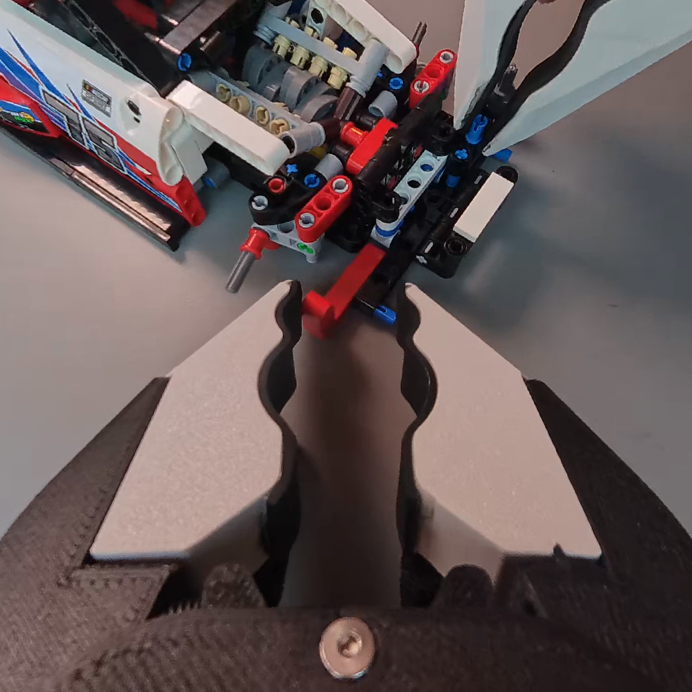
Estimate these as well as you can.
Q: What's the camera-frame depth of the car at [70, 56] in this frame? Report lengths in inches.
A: The car at [70, 56] sits about 5.2 inches away.
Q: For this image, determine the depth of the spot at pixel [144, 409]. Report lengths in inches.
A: It's roughly 3.4 inches from the lens.
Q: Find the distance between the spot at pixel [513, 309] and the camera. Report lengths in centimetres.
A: 16.0 centimetres, roughly.
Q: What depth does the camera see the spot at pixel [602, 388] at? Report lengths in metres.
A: About 0.152 metres.
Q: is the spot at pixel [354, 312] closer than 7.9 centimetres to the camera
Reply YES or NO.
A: NO
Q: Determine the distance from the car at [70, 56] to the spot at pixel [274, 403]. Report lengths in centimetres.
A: Roughly 12.0 centimetres in a straight line.
